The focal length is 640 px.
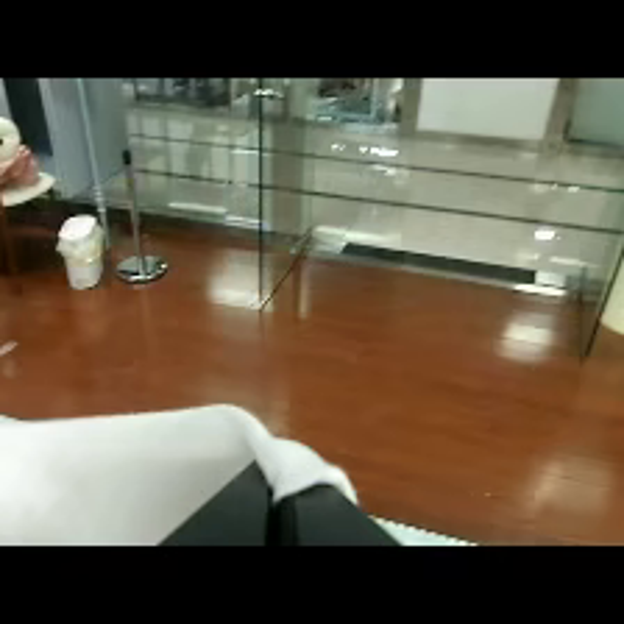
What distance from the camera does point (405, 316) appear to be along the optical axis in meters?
2.664

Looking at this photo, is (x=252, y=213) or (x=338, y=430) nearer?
(x=338, y=430)

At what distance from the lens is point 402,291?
9.281ft

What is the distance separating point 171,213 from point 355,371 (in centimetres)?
161.1

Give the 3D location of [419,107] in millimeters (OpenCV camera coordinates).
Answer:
(598, -967, 2578)

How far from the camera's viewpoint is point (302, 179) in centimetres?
299.0

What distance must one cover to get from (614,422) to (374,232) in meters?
1.332

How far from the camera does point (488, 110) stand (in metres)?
2.469

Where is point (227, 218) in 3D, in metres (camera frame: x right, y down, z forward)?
(-0.229, -0.668, 3.329)

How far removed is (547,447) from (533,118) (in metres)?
1.251

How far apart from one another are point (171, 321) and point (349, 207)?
98.9cm

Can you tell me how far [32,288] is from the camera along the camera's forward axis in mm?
2962

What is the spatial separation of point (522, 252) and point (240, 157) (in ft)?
4.500

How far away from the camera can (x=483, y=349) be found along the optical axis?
2451 millimetres

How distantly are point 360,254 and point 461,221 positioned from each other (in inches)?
19.75

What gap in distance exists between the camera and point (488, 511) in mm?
1810

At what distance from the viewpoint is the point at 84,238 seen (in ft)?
9.980

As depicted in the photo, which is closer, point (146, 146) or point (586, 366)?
point (586, 366)

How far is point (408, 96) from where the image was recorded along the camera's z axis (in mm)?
2576

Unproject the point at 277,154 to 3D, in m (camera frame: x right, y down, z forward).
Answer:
(0.029, -0.897, 2.978)

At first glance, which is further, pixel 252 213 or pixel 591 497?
pixel 252 213
